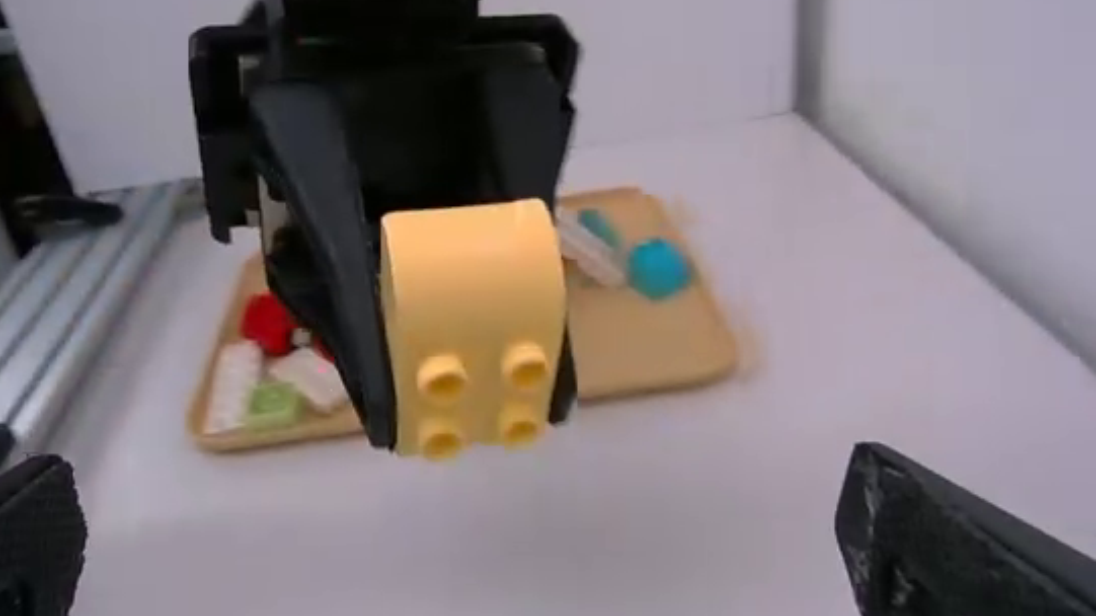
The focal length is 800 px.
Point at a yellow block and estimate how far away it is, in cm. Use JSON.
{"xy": [473, 276], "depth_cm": 14.4}
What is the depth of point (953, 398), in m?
0.47
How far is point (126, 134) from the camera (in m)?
0.86
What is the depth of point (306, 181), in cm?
17.2
